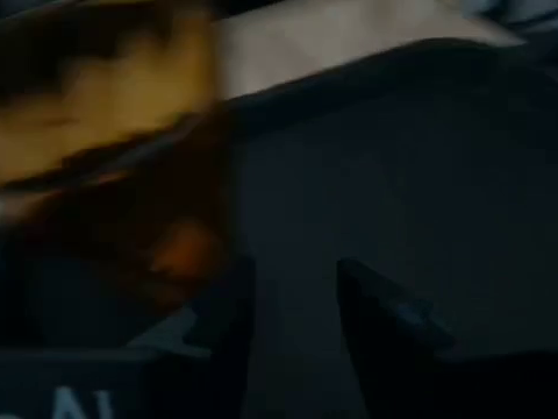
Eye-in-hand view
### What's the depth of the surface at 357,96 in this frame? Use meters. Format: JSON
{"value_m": 0.25}

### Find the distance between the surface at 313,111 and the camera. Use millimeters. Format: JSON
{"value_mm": 246}

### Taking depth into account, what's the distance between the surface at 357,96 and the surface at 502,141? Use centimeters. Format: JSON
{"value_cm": 9}

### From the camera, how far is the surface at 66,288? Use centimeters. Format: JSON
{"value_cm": 19}

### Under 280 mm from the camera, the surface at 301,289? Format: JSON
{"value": true}

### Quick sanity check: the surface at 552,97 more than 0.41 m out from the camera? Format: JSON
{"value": false}

